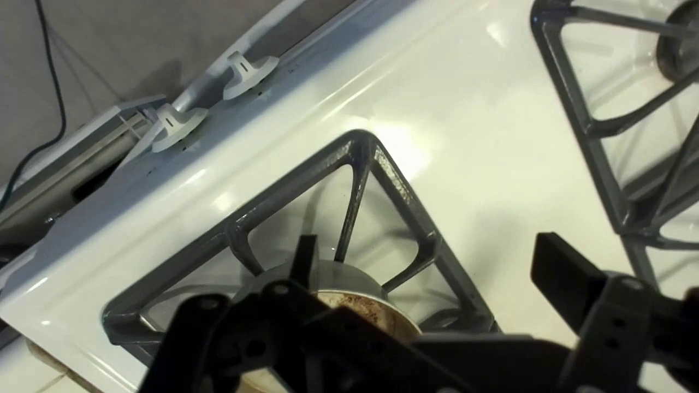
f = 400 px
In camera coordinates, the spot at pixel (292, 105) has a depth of 29cm.
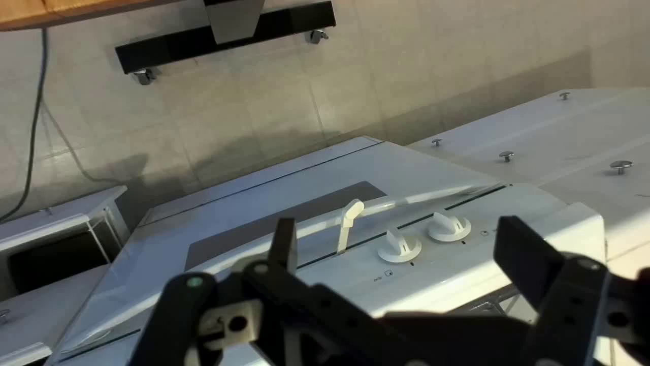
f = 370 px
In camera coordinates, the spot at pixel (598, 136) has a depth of 83cm.
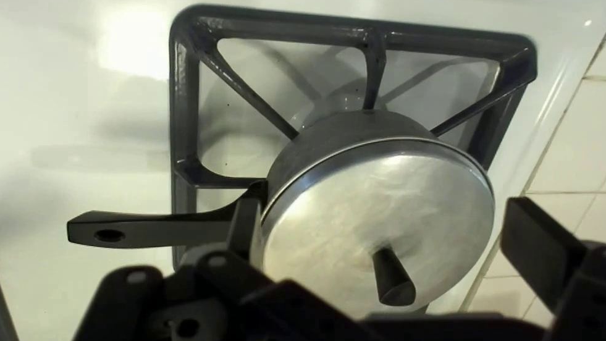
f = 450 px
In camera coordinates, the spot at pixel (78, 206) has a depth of 35cm.
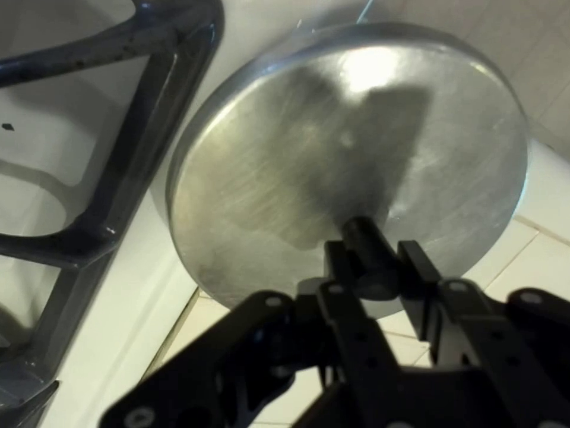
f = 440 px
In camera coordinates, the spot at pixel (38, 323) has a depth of 24cm.
